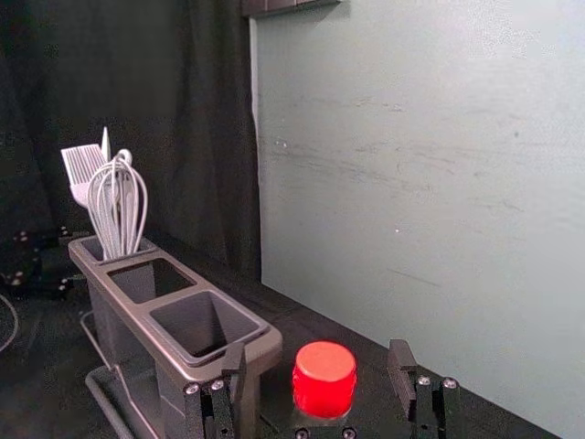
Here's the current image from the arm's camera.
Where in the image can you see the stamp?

no stamp in view

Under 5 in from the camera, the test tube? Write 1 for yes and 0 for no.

no test tube in this image

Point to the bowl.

not visible

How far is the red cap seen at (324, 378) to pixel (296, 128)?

around 30.4 in

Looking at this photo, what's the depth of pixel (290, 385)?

around 15.8 in

